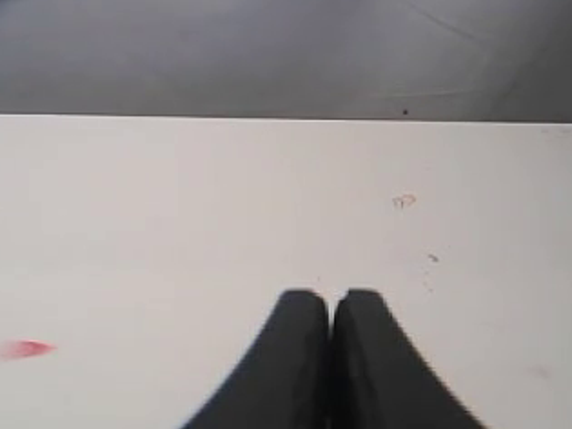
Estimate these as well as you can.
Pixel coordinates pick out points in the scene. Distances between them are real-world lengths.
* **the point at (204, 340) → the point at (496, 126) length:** 33.6cm
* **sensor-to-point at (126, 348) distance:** 45.9cm
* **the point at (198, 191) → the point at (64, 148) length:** 12.5cm
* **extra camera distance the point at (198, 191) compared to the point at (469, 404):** 18.2cm
